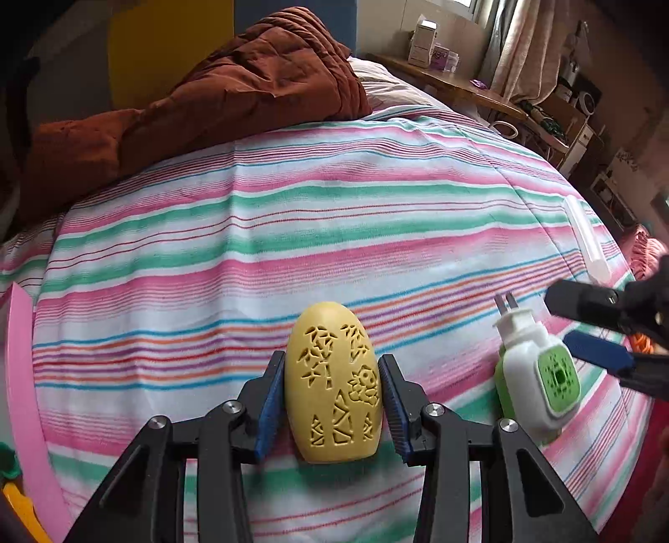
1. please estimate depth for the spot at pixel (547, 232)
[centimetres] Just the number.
21.9
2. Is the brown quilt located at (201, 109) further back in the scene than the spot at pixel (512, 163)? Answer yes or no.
no
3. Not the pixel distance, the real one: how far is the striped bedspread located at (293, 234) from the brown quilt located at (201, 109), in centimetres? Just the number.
17.6
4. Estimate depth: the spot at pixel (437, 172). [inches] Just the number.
9.1
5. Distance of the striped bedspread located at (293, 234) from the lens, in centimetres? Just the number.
16.7
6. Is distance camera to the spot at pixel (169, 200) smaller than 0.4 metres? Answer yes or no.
yes
